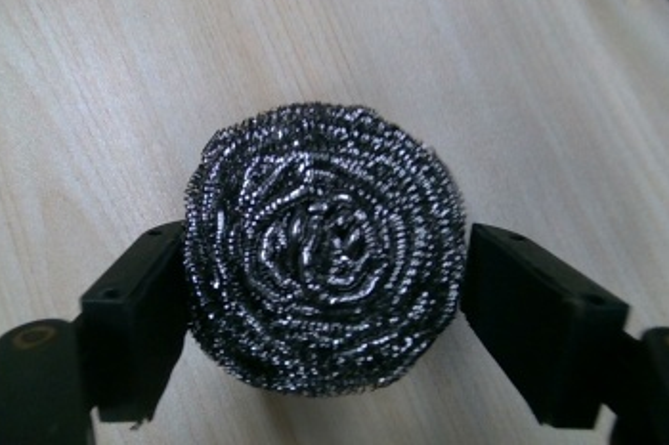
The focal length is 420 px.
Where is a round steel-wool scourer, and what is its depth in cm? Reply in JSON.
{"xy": [325, 249], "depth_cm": 8.1}
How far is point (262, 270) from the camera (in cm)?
8.4
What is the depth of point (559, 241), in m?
0.108
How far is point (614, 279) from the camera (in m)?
0.108
